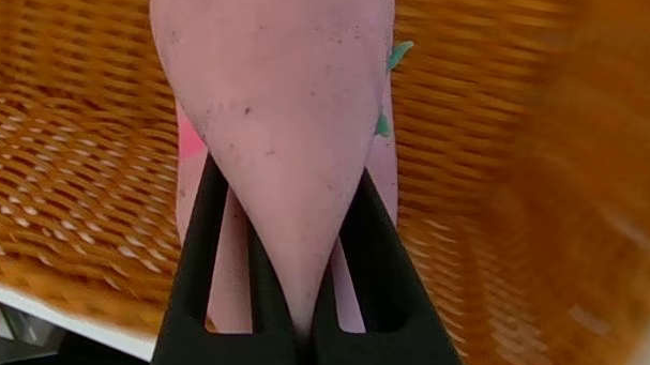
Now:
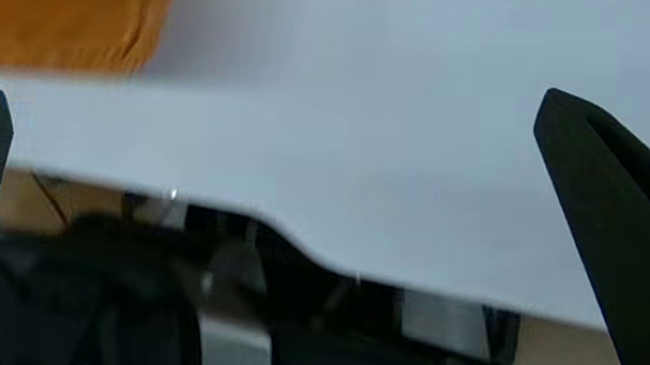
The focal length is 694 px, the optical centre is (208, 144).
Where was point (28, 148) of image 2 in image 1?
hidden
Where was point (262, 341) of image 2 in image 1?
out of view
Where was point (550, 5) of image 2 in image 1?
out of view
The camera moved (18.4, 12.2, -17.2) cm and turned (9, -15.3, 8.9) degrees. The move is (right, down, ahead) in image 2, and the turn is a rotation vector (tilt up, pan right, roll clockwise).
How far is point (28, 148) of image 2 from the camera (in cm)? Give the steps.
Same point in image 1: hidden, so can't triangulate
Estimated depth ≈ 50.9 cm
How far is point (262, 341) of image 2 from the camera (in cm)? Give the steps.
Same point in image 1: out of view, so can't triangulate
Estimated depth ≈ 45.2 cm
